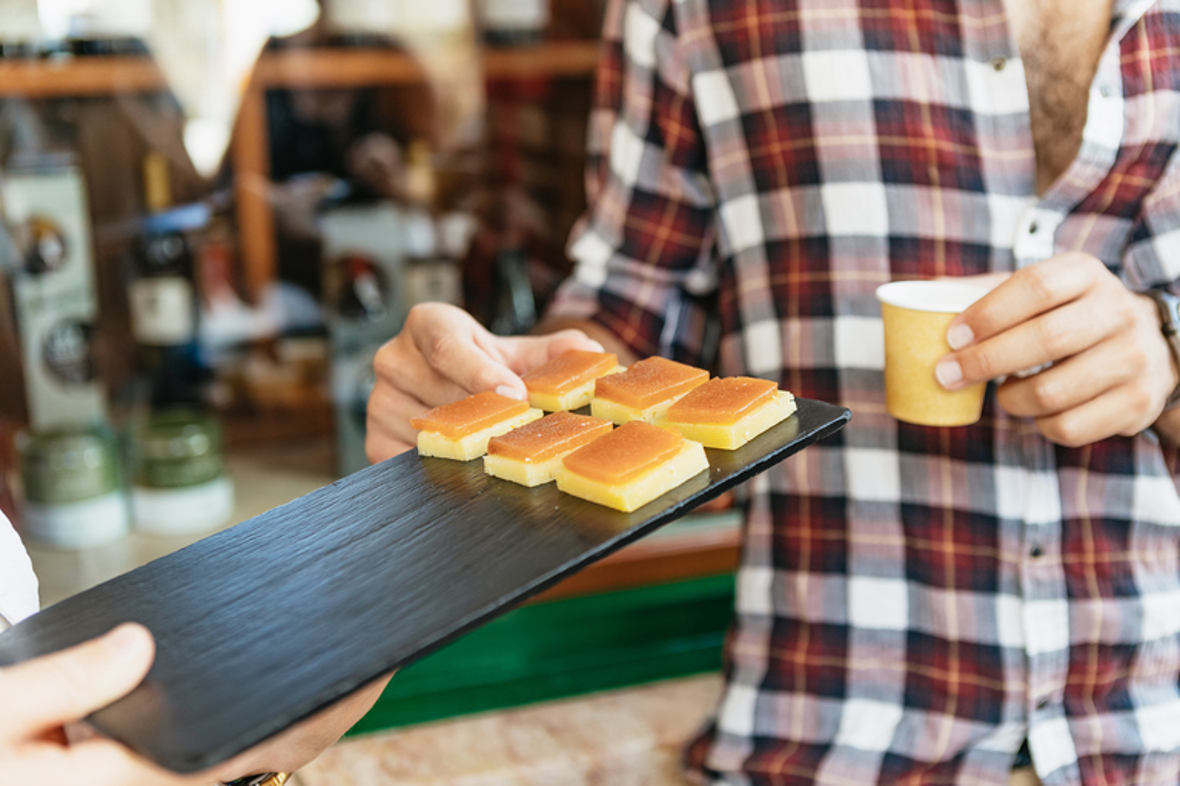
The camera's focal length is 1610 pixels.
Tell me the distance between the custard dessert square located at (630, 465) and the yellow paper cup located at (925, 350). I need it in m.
0.144 m.
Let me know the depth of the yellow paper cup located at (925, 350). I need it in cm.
68.5 cm.
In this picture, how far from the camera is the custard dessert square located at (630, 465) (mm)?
635 mm.
